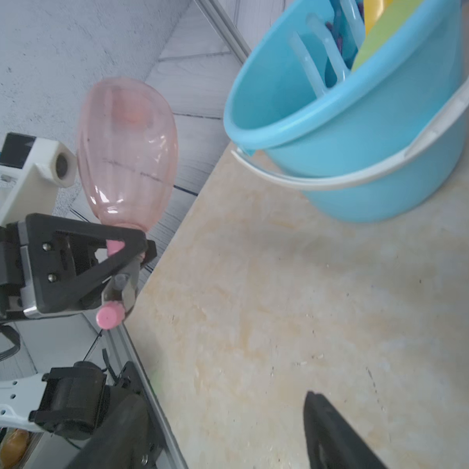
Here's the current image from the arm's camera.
Which side of the image centre has room free of the pink translucent spray bottle near (x=119, y=96), right or left? -> Right
Which half of the frame is the better place to drop a tool that must not touch the pink translucent spray bottle near (x=119, y=96), left or right? -> Right
